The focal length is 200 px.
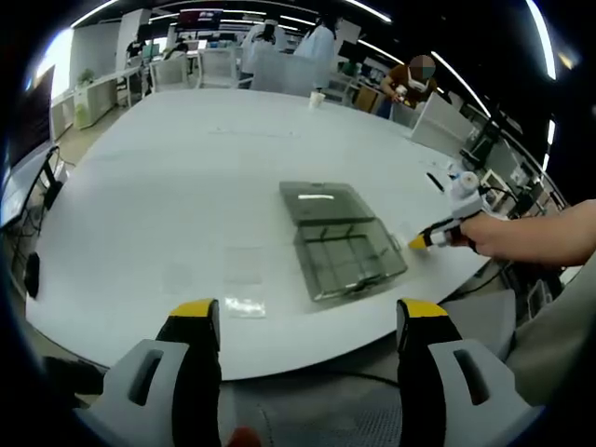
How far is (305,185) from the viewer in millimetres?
400

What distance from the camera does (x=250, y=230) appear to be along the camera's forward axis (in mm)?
315

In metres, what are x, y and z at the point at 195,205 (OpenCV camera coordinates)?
(-0.201, -0.019, 0.315)

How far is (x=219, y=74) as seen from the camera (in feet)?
4.63

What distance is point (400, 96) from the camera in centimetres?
123.6

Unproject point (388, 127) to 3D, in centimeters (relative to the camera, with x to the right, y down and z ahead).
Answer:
(53.1, -57.6, 111.5)

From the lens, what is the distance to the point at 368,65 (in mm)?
3746

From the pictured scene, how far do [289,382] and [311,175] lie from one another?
42.0cm

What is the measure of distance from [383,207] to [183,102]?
88.5cm

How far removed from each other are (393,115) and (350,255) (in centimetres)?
147.8

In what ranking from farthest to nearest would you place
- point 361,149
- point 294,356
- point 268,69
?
point 268,69, point 361,149, point 294,356

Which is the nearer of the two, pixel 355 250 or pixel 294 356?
pixel 294 356

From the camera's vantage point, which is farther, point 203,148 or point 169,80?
point 169,80

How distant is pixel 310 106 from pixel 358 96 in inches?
142.56

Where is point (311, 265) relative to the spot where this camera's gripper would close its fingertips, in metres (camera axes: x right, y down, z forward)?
(0.009, 0.017, 0.138)

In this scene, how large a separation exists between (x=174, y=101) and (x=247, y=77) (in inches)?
46.29

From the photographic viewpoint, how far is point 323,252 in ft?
1.06

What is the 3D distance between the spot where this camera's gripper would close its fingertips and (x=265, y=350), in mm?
146

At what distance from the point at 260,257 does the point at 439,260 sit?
40.6 centimetres

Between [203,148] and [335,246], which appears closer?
[335,246]

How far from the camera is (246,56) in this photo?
1.40m

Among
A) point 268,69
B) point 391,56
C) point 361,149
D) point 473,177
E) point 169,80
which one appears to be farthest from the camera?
point 391,56

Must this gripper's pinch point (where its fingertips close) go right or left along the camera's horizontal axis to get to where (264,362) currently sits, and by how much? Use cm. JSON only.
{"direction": "left", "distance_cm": 4.8}

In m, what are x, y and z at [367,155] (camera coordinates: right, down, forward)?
(0.214, -0.215, 0.656)

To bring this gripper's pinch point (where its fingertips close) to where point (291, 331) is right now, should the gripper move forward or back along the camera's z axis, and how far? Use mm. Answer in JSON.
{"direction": "forward", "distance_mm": 101}

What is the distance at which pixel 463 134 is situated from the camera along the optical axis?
1.16 metres

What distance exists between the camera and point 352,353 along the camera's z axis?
0.740ft
